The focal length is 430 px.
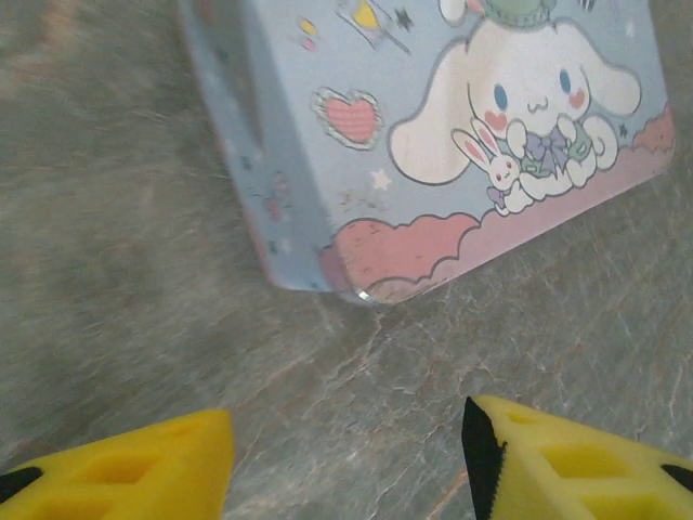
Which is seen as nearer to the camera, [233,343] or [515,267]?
[233,343]

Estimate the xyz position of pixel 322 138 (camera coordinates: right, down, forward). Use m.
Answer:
(-0.005, -0.030, 0.104)

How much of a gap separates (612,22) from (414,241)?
0.130 m

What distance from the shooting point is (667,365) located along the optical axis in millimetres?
312

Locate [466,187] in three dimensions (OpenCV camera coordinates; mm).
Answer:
(37, -21, 125)

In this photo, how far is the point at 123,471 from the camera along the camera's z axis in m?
0.069

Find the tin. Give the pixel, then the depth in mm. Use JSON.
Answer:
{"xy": [432, 141], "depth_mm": 120}

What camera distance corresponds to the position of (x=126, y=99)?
151 mm

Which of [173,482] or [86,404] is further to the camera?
[86,404]

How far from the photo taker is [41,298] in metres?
0.138

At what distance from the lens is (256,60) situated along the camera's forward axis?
107mm

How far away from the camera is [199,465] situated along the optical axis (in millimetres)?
74

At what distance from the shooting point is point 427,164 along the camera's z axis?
11.9cm

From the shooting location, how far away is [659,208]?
0.315 m

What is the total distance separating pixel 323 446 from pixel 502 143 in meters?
0.139

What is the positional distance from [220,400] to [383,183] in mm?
107

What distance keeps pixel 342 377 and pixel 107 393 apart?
0.092 meters

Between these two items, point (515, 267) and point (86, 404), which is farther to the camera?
point (515, 267)
